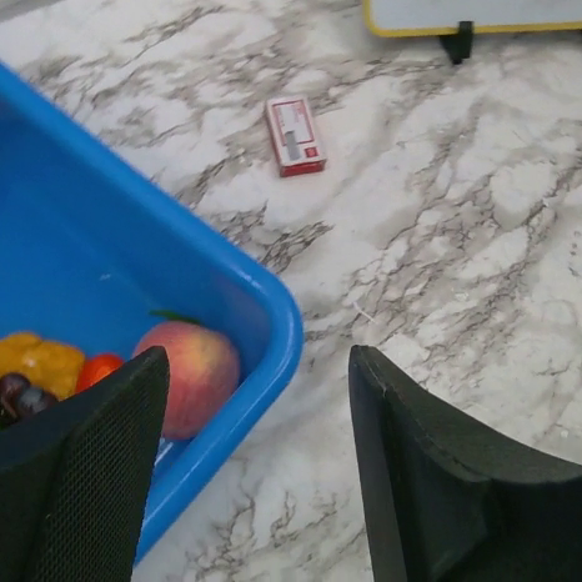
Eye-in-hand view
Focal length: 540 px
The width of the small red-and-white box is 1.5 inches.
